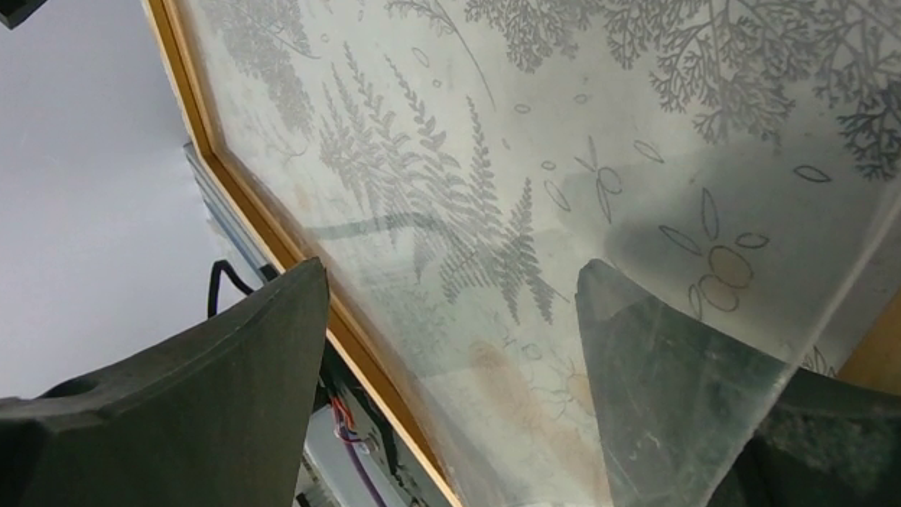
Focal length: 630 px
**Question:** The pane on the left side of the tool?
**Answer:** No

